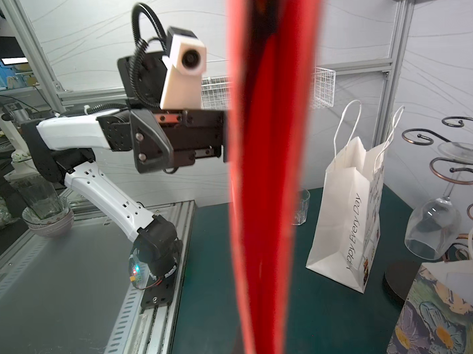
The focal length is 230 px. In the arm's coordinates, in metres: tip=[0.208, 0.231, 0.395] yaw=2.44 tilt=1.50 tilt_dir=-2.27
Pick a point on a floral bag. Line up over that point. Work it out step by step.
Floral bag: pixel (446, 334)
Going straight down, the gripper lands at: (255, 318)
Offset right in the image ≈ 0.194 m
Offset up in the image ≈ 0.077 m (measured in the arm's xy plane; from this camera angle, the point appears below the landing spot)
Image right, in the arm's axes = (cos(yaw), sin(yaw)) = (cos(2.44), sin(2.44)) = (-0.764, 0.645)
Image up, in the arm's axes = (-sin(yaw), cos(yaw)) = (-0.645, -0.764)
Move = offset right × image right + offset up × image up = 0.194 × (-0.764, 0.645) + 0.077 × (-0.645, -0.764) = (-0.198, 0.066) m
Goal = tip + move = (0.208, 0.231) + (-0.198, 0.066) = (0.010, 0.297) m
Length of the move = √((-0.198)² + 0.066²) = 0.209 m
Already lined up (within 0.02 m)? 0.209 ≥ 0.02, so no
